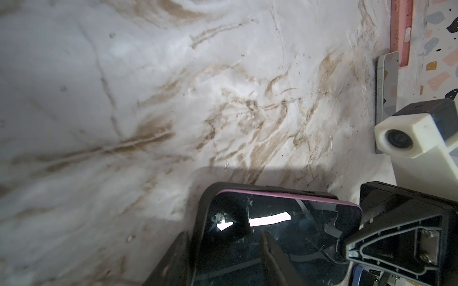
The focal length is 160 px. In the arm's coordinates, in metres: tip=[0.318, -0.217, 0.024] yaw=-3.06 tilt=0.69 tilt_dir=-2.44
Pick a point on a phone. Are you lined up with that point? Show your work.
Phone: pixel (388, 61)
Where the gripper would land if lowered straight down: (223, 242)
Error right in the image ≈ 0.293 m
Error up in the image ≈ 0.163 m
Image right, in the arm's axes = (cos(yaw), sin(yaw)) = (cos(-3.06), sin(-3.06)) = (-0.997, -0.082)
Image up, in the arm's axes = (-sin(yaw), cos(yaw)) = (0.082, -0.997)
Move = error right × image right + error up × image up = 0.293 × (-0.997, -0.082) + 0.163 × (0.082, -0.997) = (-0.279, -0.187) m
New position = tip + move = (0.318, -0.217) + (-0.279, -0.187) = (0.039, -0.404) m
Distance to move = √((-0.279)² + (-0.187)²) = 0.336 m
Lined up (within 0.02 m)? 0.336 ≥ 0.02, so no
